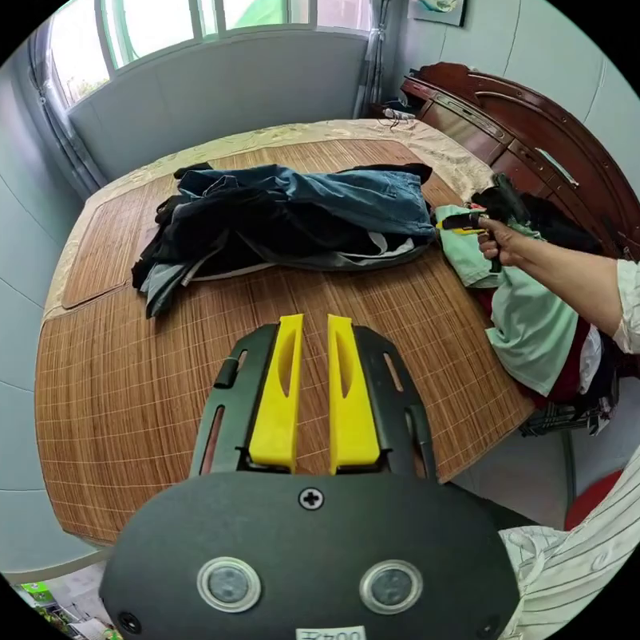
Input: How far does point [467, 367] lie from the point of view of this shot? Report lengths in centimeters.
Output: about 76.8 centimeters
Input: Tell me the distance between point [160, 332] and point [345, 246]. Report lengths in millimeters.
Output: about 799 millimeters
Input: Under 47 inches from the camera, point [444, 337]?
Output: yes
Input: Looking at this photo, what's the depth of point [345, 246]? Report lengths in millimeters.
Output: about 870 millimeters
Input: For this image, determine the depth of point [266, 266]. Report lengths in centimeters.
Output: about 87.1 centimeters
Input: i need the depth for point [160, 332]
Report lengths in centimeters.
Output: about 71.9 centimeters
